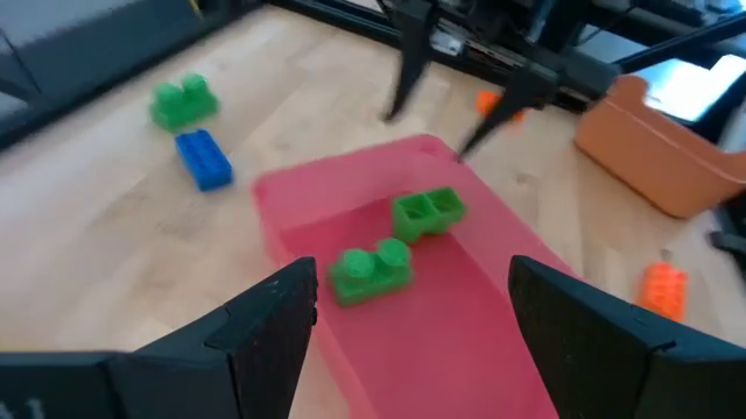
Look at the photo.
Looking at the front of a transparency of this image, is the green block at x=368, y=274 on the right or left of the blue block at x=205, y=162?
right
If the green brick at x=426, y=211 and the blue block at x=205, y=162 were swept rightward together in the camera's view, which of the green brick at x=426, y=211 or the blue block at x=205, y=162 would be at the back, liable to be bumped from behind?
the blue block
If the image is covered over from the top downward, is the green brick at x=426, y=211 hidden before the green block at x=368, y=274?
yes
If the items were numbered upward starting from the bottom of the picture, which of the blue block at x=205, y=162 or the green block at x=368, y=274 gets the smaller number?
the green block
